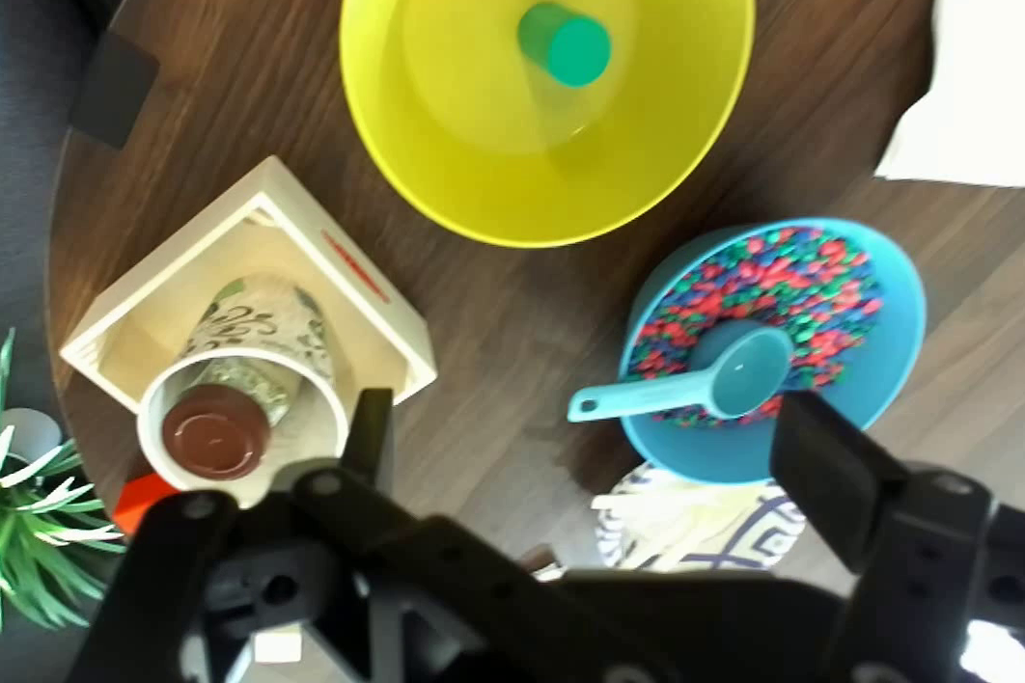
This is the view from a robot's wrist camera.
> Cropping slivers off the image's upper edge, which object is lost sooner, the lid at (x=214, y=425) or the paper cup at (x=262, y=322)?
the paper cup
> Taking the top-left corner as the origin, which would have the maximum y pixel coordinate, the paper cup or the lid?
the lid
> Would the paper cup get closer to the centre if the camera's view shifted right?
no
> Which side of the image, right or left, is nearer to the paper cup?
left
